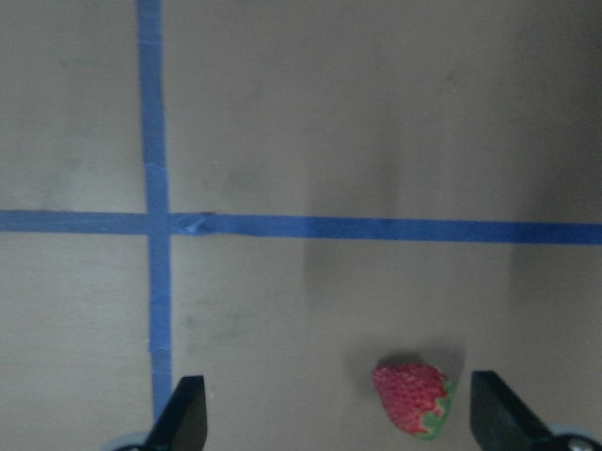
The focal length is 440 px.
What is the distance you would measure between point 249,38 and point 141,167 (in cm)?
7.1

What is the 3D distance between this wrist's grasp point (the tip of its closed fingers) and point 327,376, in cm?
5.5

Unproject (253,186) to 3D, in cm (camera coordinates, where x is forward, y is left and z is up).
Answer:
(19.2, 2.1, 1.8)

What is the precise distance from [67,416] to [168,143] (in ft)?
0.482

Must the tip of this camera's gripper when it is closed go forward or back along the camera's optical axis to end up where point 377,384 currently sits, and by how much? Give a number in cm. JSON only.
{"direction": "forward", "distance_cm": 4.2}

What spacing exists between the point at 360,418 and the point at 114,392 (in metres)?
0.123

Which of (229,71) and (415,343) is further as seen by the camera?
(415,343)

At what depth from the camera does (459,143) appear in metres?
0.188

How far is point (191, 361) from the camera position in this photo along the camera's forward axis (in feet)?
0.691

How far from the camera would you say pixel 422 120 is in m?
0.186

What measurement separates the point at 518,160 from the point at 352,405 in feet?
0.458

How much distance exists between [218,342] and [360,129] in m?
0.119

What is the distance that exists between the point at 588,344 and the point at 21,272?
0.885ft

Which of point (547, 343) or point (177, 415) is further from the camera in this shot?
point (547, 343)

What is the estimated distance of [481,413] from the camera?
138 mm

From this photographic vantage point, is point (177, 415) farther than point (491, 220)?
No

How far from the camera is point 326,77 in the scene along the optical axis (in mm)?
182

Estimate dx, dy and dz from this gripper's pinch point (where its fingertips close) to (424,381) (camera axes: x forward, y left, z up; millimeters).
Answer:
(29, -41, -9)

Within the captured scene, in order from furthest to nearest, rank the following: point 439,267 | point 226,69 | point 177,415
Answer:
point 439,267, point 226,69, point 177,415

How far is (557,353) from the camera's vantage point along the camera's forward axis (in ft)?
0.691

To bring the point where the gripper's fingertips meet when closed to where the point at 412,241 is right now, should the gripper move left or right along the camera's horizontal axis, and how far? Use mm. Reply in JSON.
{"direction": "right", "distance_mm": 38}

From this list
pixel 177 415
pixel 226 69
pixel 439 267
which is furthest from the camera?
pixel 439 267

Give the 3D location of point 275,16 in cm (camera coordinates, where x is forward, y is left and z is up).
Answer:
(17.6, 1.1, 8.5)

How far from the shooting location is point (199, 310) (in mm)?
205

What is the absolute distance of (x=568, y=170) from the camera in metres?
0.191

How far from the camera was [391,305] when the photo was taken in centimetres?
20.5

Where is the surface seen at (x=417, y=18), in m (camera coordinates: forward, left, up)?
(0.177, -0.047, 0.085)
